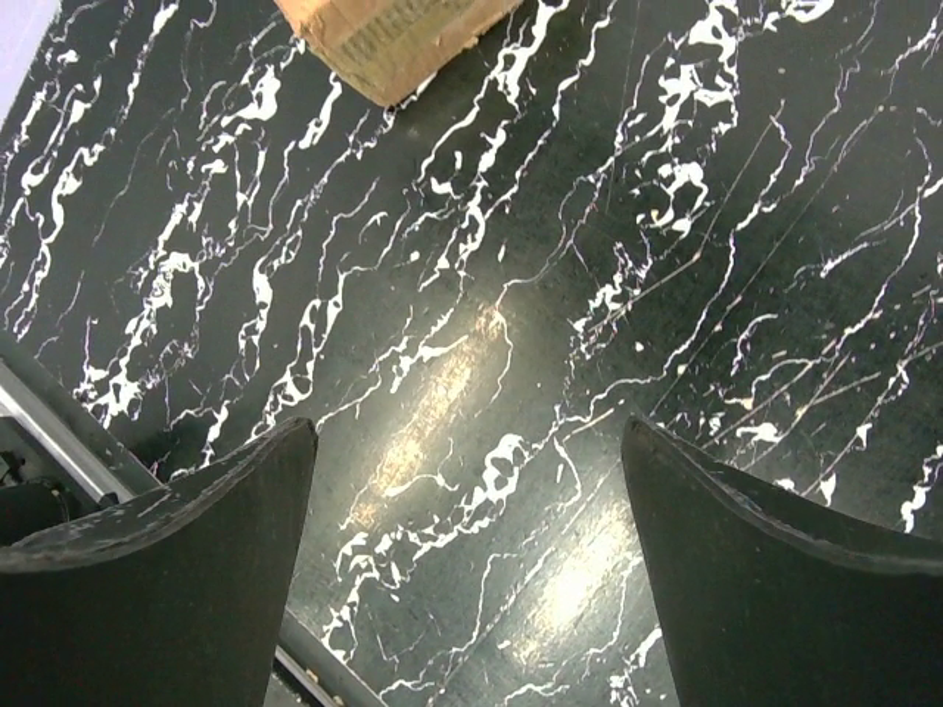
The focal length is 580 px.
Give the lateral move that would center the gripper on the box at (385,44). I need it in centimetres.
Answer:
5.1 to the left
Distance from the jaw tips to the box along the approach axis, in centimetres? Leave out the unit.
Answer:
27.4
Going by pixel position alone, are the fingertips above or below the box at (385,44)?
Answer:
below
